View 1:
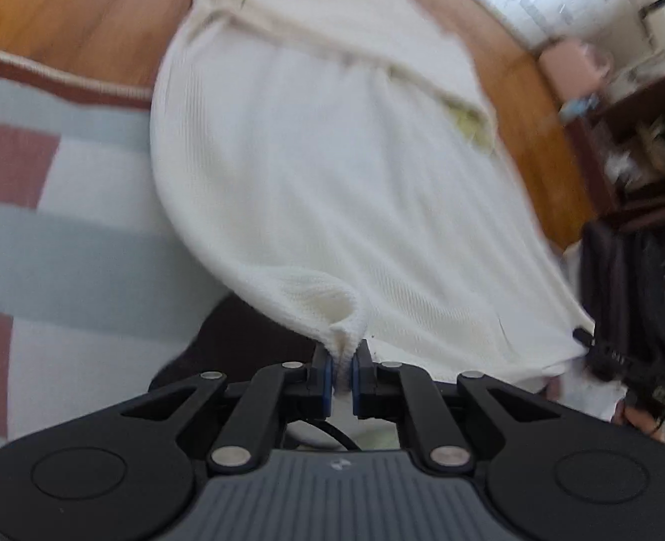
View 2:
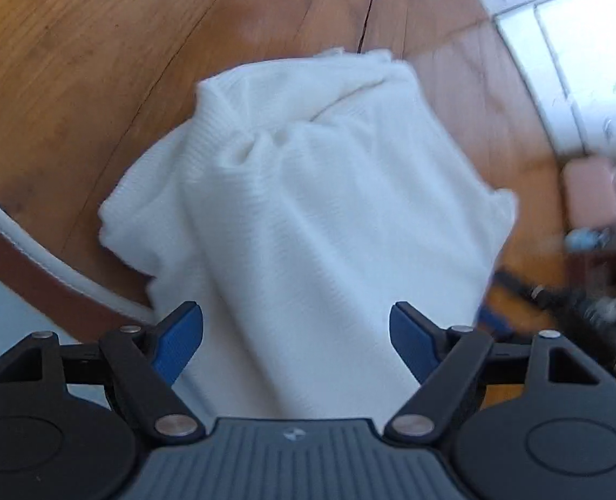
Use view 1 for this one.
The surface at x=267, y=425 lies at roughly 0.073 meters from the camera.
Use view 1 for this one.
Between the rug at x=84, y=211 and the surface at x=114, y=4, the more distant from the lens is the surface at x=114, y=4.
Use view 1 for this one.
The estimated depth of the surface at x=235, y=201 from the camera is 0.230 meters.
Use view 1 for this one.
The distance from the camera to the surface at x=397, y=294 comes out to 0.285 meters.
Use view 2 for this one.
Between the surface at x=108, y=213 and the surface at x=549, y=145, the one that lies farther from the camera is the surface at x=549, y=145.
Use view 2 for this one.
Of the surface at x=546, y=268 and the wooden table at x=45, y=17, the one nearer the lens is the wooden table at x=45, y=17.
